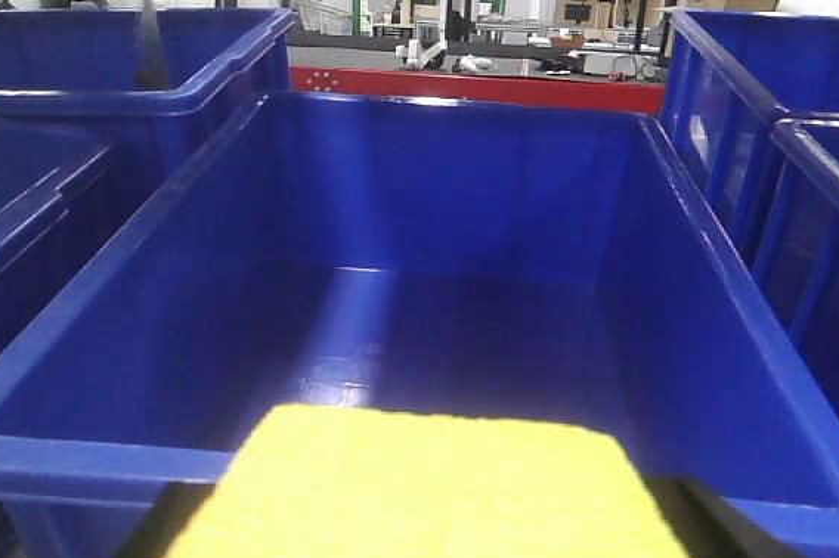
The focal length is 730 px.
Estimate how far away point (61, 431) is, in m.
0.339
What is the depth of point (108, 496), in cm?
26.0
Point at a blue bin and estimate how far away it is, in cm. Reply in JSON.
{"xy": [350, 251], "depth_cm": 71.1}
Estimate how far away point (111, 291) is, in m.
0.385
